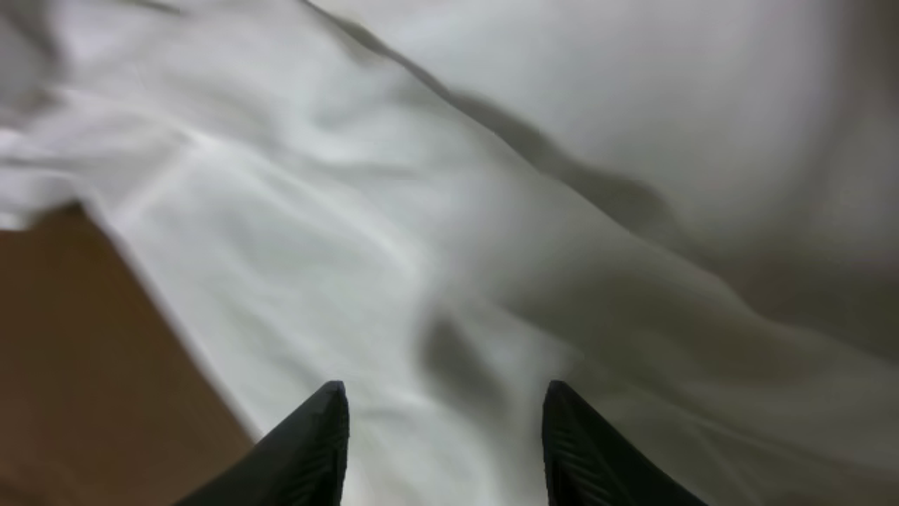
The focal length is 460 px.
How much should the hand move in the plane normal to the approach direction to point right at the cloth located at x=472, y=201? -> right 0.7cm, up 3.2cm
how far do the fingers have to go forward to get to the cloth located at x=472, y=201 -> 4.6cm
